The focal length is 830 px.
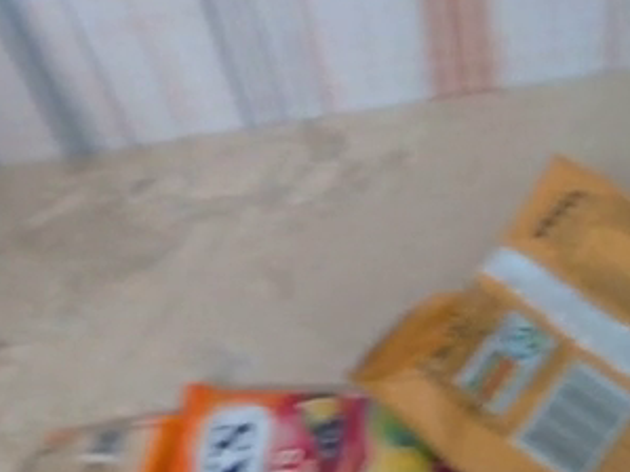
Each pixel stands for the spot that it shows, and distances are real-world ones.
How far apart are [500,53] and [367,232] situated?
0.460ft

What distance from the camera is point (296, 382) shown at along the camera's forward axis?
1.353ft

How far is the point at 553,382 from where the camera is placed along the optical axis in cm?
33.1

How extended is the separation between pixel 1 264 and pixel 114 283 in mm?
93

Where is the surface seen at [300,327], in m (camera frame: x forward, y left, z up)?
(0.436, 0.008, -0.049)

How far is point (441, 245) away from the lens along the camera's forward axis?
454 mm

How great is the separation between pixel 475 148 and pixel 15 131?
1.042 ft

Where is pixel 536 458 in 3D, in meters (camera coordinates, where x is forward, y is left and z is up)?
(0.318, -0.085, -0.085)

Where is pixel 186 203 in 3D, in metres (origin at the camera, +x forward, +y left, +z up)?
(0.527, 0.082, 0.020)

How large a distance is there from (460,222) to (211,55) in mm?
190

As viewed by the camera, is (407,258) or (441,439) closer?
(441,439)

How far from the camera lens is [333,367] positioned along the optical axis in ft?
1.358

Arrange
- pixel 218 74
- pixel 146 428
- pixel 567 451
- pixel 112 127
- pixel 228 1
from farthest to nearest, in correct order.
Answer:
pixel 112 127 > pixel 218 74 > pixel 228 1 > pixel 146 428 > pixel 567 451

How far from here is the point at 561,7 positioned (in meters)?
0.490

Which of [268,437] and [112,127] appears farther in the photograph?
[112,127]

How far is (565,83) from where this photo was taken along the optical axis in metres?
0.522

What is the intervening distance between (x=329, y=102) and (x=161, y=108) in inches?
4.46

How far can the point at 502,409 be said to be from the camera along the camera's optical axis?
1.077ft

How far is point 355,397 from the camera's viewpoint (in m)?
0.374

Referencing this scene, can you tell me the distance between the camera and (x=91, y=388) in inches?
17.29

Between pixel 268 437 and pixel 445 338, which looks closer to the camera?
pixel 445 338

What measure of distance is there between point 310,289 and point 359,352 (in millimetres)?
53

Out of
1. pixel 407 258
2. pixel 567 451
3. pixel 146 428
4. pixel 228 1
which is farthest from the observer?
pixel 228 1
